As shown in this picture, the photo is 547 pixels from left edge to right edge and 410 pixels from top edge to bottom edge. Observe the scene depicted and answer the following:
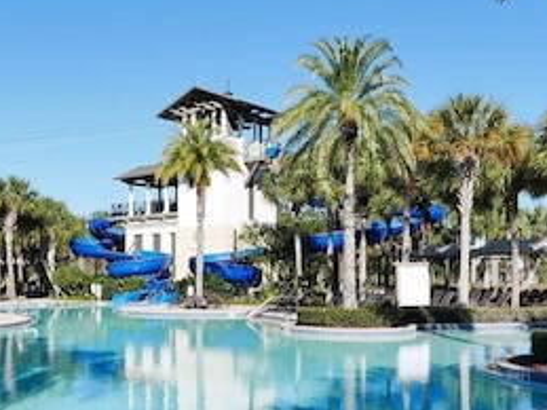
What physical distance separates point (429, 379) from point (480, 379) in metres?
0.87

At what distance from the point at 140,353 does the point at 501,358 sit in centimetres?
810

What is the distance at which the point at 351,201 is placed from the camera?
25.0 meters

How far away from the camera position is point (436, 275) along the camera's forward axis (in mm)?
50316

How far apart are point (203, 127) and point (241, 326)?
11595 mm

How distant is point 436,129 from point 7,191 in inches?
917

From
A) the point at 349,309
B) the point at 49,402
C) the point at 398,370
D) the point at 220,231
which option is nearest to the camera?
the point at 49,402

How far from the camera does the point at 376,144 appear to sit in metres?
25.2

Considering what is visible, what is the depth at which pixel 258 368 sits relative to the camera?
15.7 meters

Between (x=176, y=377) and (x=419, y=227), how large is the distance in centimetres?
3100

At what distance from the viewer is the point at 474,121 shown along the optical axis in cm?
2801

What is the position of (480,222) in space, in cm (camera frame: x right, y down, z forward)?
(1215, 120, 4835)

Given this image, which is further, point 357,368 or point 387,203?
point 387,203

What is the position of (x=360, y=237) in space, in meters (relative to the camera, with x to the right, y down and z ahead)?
(3.86, 1.57, 36.06)

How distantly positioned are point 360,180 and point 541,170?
7412 mm

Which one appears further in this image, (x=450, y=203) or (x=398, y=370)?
(x=450, y=203)

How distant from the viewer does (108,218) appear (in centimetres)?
5567

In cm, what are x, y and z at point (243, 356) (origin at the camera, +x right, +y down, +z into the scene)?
(-72, 361, 1784)

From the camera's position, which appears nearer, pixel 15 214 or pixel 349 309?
pixel 349 309

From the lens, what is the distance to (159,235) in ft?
166

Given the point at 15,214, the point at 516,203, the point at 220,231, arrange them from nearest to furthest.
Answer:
the point at 516,203 < the point at 15,214 < the point at 220,231

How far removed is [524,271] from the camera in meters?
49.0

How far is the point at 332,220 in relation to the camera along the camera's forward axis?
118ft
